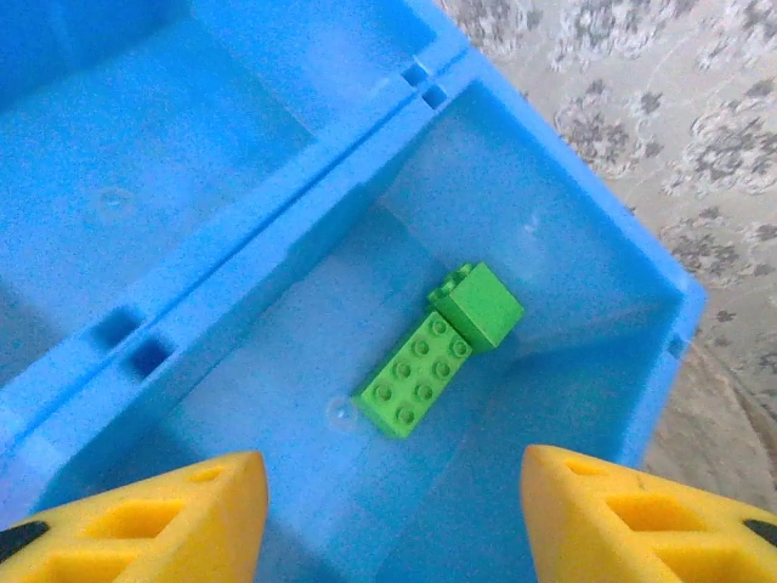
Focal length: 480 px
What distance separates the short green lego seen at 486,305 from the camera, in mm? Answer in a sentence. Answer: In camera coordinates, the short green lego seen at 486,305 has a depth of 255mm.
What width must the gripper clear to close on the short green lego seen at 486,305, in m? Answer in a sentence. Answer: The short green lego seen at 486,305 has a width of 0.045m.
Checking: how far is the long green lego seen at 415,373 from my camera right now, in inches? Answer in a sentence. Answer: Relative to the camera, the long green lego seen at 415,373 sits at a depth of 9.5in.
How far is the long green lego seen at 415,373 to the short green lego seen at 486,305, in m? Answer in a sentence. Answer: The straight-line distance between the long green lego seen at 415,373 and the short green lego seen at 486,305 is 0.053m.
